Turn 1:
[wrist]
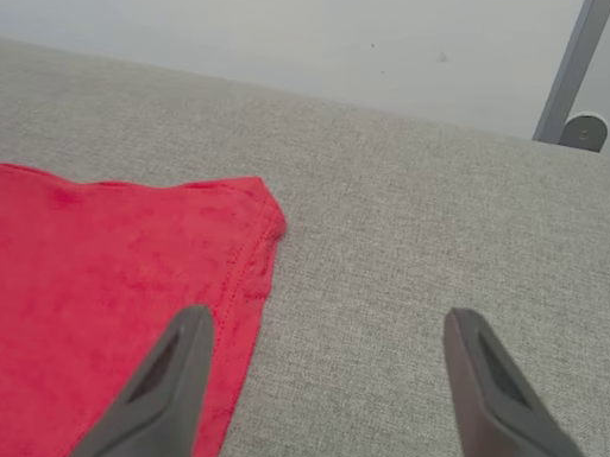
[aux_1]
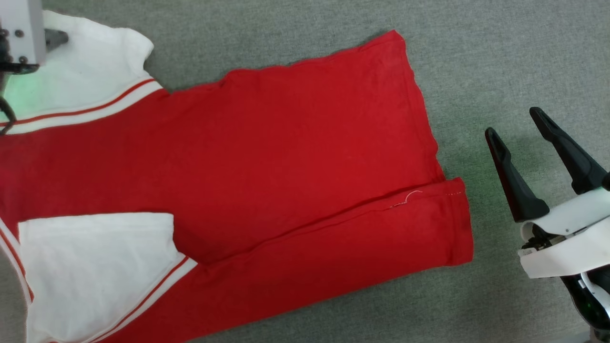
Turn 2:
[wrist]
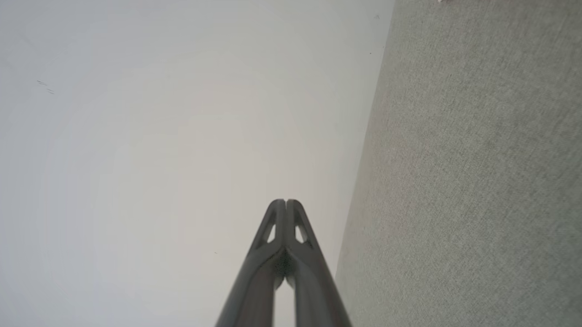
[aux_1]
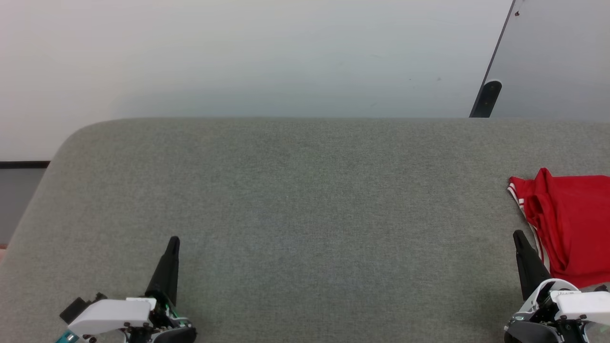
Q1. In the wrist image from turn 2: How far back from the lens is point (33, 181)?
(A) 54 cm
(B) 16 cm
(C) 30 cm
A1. (A)

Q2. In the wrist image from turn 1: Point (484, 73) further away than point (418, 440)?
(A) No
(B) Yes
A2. (B)

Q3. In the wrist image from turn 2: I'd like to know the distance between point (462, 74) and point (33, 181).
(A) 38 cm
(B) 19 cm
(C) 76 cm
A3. (C)

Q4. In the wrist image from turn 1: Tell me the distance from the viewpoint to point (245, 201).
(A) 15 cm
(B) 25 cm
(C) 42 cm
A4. (B)

